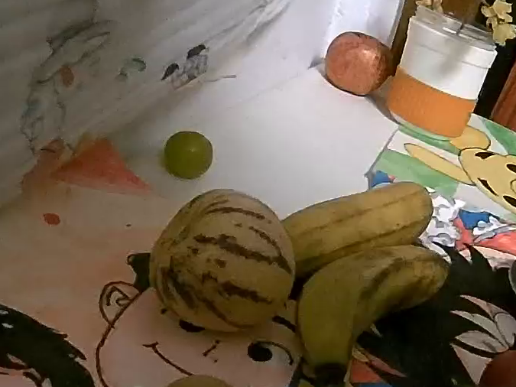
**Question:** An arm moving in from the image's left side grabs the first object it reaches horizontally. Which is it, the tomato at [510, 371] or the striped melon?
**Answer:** the striped melon

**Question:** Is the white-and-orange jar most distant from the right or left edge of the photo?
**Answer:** left

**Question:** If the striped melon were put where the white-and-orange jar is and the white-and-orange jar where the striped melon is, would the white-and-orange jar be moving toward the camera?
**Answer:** yes

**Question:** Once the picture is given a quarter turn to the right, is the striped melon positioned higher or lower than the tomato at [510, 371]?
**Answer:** higher

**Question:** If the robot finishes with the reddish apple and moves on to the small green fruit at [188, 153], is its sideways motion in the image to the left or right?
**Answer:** left

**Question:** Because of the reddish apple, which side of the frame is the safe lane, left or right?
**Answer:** left

